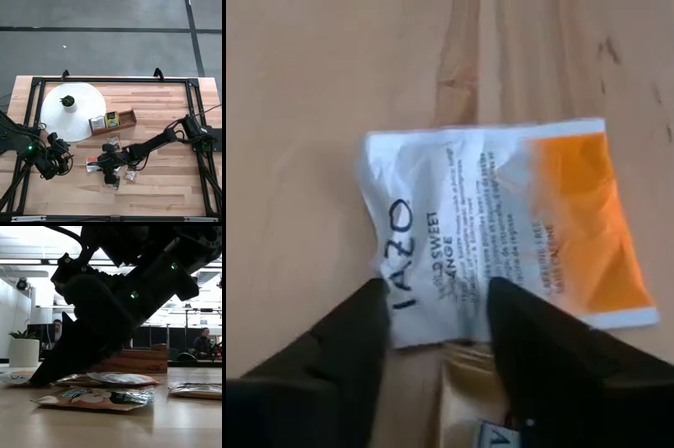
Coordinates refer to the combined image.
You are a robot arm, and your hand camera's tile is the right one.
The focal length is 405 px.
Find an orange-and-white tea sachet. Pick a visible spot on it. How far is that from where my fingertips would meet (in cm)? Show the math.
Where the fingertips would meet: pixel (444, 292), depth ~ 10.9 cm
Orange-and-white tea sachet: pixel (498, 237), depth ~ 9.2 cm
Forward = object depth - fingertip depth = 9.2 - 10.9 = -1.7 cm
Right of the fingertips ~ 1.1 cm
Down from the fingertips ~ -1.5 cm
Total distance = sqrt(forward**2 + right**2 + down**2) = sqrt((-1.7)**2 + 1.1**2 + (-1.5)**2) = 2.5 cm
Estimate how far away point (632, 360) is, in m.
0.062
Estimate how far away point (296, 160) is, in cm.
10.8
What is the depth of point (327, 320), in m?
0.078
